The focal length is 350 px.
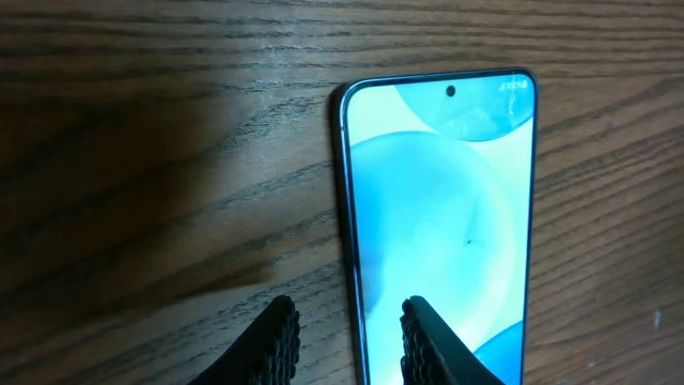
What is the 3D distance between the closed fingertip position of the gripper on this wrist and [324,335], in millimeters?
29

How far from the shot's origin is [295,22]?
0.10 meters

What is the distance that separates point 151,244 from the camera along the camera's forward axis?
94 mm

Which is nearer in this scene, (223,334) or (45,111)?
(45,111)

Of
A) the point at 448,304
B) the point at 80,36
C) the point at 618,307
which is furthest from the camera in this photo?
the point at 618,307

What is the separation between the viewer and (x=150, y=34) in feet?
0.28

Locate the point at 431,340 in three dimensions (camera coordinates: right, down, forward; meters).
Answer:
(0.018, 0.030, 0.071)

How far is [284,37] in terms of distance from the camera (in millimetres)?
97

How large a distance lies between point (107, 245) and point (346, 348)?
0.08 m

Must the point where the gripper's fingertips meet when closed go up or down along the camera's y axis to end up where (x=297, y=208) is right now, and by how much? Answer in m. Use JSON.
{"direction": "up", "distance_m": 0.029}

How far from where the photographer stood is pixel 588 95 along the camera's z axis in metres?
0.14

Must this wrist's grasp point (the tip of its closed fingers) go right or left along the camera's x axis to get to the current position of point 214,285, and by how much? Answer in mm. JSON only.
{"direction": "left", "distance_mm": 37}

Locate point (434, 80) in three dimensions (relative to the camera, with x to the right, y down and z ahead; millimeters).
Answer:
(29, -35, 109)

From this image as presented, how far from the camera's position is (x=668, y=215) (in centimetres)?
18.5

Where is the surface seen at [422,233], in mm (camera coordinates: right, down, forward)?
(27, 14, 118)

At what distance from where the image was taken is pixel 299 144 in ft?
0.34

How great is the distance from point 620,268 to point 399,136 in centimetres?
15.6

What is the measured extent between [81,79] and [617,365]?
0.908ft

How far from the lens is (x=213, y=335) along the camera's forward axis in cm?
10.6

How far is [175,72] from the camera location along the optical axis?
8.8 centimetres

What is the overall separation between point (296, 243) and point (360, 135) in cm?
3.9

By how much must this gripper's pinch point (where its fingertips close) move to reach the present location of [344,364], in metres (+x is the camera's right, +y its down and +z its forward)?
(0.002, 0.028, 0.030)

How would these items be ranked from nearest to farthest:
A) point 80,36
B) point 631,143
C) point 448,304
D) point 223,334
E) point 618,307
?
point 80,36, point 223,334, point 448,304, point 631,143, point 618,307

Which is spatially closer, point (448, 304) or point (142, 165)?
point (142, 165)

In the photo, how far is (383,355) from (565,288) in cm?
10.2

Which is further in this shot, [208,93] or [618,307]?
[618,307]

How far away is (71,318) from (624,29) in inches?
8.79
